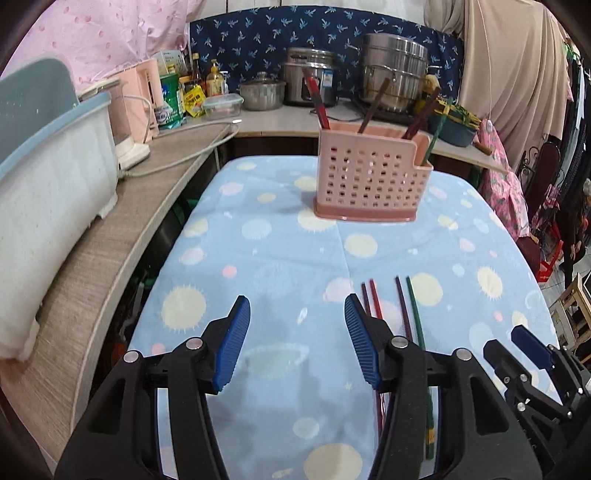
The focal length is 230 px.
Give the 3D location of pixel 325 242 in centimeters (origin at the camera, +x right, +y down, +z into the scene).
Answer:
(4.2, 0.5, 32.5)

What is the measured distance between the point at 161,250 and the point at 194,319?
1.039ft

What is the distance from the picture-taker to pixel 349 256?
306 millimetres

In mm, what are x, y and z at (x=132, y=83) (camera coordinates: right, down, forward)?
(-419, -399, 360)

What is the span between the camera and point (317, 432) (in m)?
0.153

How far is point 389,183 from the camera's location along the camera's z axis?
31.6cm

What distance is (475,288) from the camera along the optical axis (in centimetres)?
25.8

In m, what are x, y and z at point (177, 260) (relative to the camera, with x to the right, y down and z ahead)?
(-0.173, 0.030, 0.297)

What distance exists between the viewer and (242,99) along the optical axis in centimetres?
66.9

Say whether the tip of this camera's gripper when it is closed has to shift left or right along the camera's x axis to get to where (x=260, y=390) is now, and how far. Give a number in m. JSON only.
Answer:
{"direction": "left", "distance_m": 0.034}

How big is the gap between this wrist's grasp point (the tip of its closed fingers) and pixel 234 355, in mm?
55

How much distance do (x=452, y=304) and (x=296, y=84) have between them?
87.2 centimetres

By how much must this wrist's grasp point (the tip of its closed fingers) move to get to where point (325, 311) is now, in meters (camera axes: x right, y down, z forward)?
(0.034, 0.048, 0.118)

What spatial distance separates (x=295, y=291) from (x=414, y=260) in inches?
7.11

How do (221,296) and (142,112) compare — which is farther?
(142,112)

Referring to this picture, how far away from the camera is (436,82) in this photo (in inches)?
26.71

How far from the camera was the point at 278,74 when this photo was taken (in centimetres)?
92.5

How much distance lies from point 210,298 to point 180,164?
0.274 metres

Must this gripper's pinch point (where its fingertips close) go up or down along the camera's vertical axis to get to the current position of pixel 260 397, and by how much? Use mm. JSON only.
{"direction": "down", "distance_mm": 118}

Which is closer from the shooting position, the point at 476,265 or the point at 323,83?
the point at 476,265

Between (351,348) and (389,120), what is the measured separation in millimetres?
826

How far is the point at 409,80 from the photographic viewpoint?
59.8cm

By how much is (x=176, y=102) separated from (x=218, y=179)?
435mm

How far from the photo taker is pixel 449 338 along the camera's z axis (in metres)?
0.212

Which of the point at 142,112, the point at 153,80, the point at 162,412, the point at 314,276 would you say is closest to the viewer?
the point at 162,412

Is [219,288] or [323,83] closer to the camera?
[219,288]

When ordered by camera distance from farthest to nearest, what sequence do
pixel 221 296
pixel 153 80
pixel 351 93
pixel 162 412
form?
pixel 351 93
pixel 153 80
pixel 221 296
pixel 162 412
